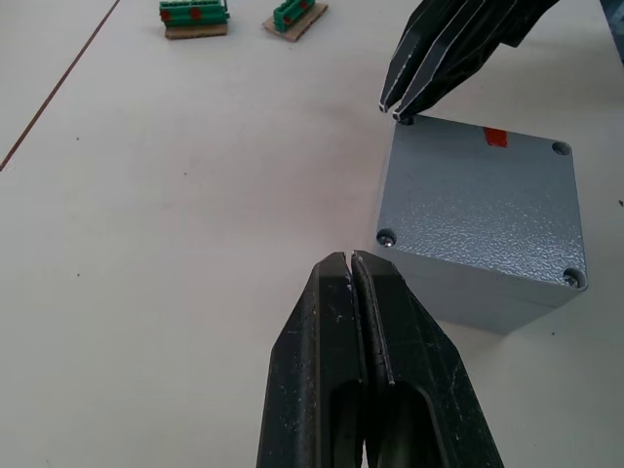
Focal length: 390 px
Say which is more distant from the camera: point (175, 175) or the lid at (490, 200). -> Point (175, 175).
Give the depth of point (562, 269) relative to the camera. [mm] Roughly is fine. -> Depth: 130 mm.
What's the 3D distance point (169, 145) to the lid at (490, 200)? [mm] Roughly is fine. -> I get 173 mm.
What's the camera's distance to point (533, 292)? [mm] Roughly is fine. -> Looks like 134 mm.
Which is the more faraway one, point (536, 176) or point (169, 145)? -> Point (169, 145) is farther.
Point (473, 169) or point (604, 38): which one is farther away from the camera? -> The more distant is point (604, 38).
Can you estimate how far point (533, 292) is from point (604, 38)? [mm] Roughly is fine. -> roughly 278 mm
